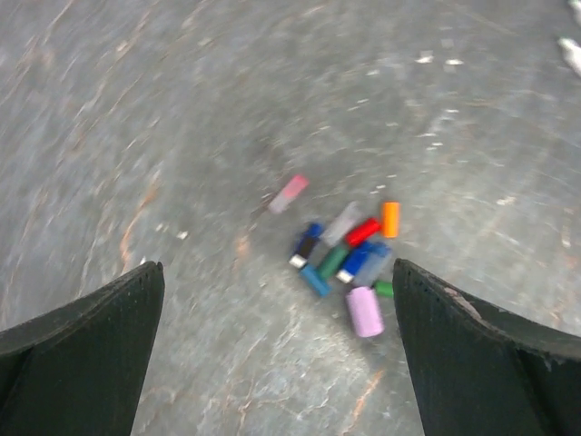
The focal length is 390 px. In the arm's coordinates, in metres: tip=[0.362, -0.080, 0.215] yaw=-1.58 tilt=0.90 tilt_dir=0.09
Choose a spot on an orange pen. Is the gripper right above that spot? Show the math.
Orange pen: pixel (389, 232)
Spot straight below the gripper: (306, 243)
Offset right in the image ≈ 0.072 m
Offset up in the image ≈ 0.009 m
Image right, in the arm's axes = (cos(yaw), sin(yaw)) = (cos(-1.58), sin(-1.58)) = (-0.009, -1.000)
Image up, in the arm's axes = (-sin(yaw), cos(yaw)) = (1.000, -0.009)
Move = offset right * image right + offset up * image up = 0.072 * (-0.009, -1.000) + 0.009 * (1.000, -0.009) = (0.008, -0.072) m
Target = tip + move = (0.362, -0.080) + (0.008, -0.072) = (0.370, -0.152) m
Length of the move = sqrt(0.008^2 + (-0.072)^2) = 0.072 m
Lined up (within 0.02 m)? 0.072 >= 0.02, so no
